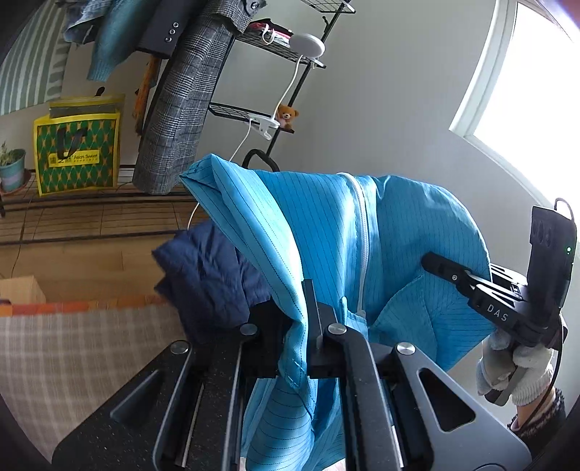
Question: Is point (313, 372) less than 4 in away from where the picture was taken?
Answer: yes

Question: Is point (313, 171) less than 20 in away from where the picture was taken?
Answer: no

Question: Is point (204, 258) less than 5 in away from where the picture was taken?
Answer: no

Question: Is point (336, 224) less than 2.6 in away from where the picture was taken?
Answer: no

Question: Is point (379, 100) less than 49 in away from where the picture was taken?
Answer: yes

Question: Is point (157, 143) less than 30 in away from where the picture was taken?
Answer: yes

